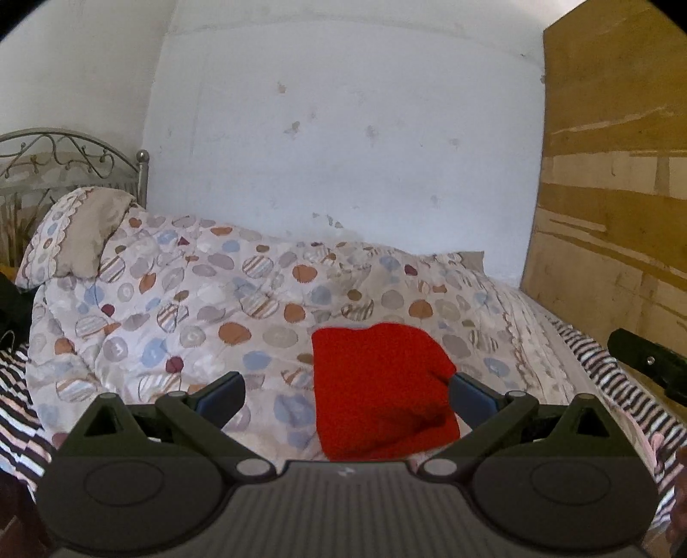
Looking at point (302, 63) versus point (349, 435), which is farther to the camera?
point (302, 63)

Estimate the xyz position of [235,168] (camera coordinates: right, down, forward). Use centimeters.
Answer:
(-59.3, -68.7, 151.7)

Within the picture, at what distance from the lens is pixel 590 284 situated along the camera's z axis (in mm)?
1025

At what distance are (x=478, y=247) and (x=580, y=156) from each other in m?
0.750

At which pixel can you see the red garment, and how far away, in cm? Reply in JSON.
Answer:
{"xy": [382, 391], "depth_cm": 36.0}

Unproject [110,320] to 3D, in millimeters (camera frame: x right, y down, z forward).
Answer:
(-523, 51, 560)

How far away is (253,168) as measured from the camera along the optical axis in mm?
1518

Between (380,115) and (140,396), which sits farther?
(380,115)

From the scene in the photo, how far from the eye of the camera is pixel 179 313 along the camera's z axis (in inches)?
22.07

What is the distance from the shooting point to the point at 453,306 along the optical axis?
0.773 metres

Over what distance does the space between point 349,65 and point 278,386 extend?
1.596m

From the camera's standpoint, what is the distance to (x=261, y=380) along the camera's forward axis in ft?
1.532

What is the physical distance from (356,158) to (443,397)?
55.16 inches

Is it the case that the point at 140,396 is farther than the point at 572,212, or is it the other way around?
the point at 572,212

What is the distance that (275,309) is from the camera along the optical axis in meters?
0.652

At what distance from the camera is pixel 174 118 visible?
1419 mm

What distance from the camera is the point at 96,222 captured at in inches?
25.79

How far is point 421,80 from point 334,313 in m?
1.385
